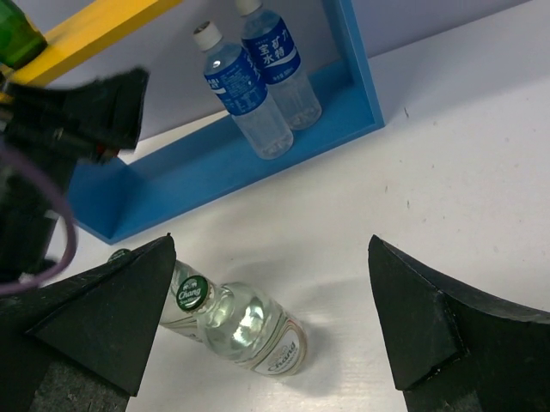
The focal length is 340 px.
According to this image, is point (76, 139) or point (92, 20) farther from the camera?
point (92, 20)

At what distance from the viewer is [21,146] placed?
27.6 centimetres

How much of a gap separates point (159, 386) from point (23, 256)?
224 millimetres

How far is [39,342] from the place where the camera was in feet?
0.23

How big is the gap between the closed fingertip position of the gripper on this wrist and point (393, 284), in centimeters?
5.6

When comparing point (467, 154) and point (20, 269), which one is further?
point (467, 154)

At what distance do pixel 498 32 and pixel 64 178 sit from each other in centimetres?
60.6

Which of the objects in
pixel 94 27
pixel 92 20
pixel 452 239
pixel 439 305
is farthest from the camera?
pixel 92 20

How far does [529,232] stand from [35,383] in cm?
39.3

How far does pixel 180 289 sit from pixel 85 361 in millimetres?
163

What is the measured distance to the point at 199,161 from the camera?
61.8 centimetres

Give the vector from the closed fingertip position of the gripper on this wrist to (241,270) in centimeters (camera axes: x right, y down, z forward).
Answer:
(-4.8, 6.9, 30.0)

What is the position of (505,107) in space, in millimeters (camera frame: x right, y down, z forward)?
(282, -122, 422)

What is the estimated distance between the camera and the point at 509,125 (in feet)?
1.33

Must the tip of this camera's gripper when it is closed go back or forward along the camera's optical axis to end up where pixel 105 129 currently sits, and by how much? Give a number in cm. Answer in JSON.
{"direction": "forward", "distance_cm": 14.1}

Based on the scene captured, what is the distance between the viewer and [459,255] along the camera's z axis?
0.34 metres

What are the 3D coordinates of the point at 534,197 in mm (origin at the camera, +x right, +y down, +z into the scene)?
(261, -7, 345)

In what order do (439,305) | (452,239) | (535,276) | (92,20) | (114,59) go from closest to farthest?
1. (439,305)
2. (535,276)
3. (452,239)
4. (92,20)
5. (114,59)

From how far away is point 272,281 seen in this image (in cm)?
42.0

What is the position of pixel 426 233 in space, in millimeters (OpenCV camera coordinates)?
(160, 32, 372)

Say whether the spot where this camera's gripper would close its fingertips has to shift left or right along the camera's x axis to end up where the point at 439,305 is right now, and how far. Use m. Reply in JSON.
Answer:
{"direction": "right", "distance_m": 0.043}

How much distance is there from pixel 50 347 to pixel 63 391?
0.046 ft

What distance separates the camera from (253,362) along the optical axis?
10.84 inches

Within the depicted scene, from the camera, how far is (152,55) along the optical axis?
2.049 ft

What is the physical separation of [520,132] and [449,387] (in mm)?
419

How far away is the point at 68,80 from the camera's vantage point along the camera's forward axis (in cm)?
67.6

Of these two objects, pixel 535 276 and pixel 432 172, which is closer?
pixel 535 276
